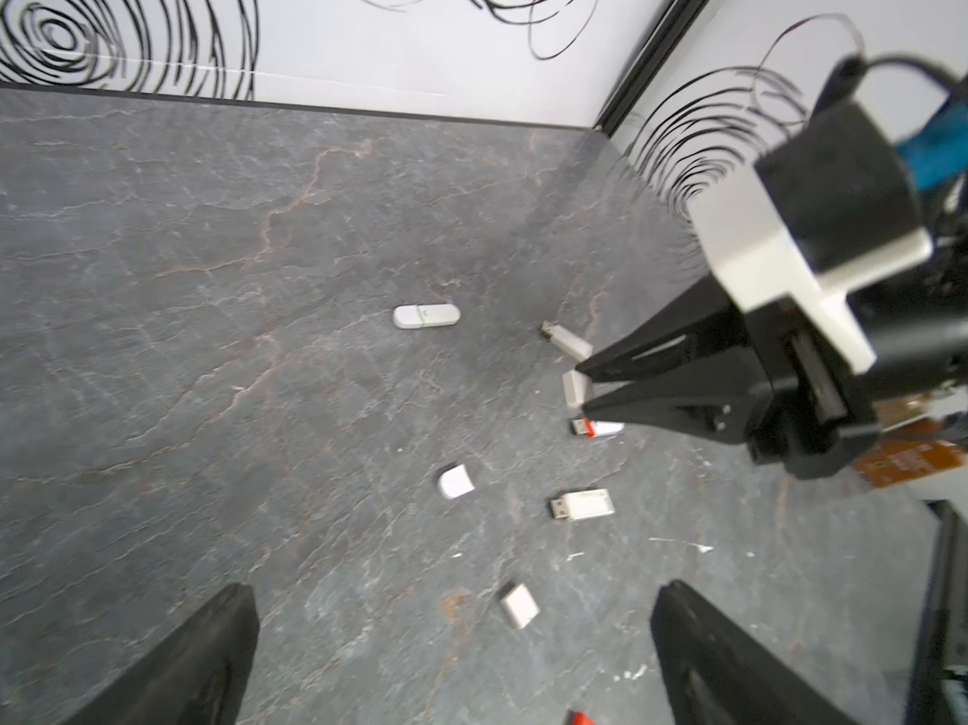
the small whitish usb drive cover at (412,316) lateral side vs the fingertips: left
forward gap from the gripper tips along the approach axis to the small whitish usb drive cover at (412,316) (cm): 25
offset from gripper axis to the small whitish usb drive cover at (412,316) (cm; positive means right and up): [-3, -3]
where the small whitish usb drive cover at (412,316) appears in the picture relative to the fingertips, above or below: above
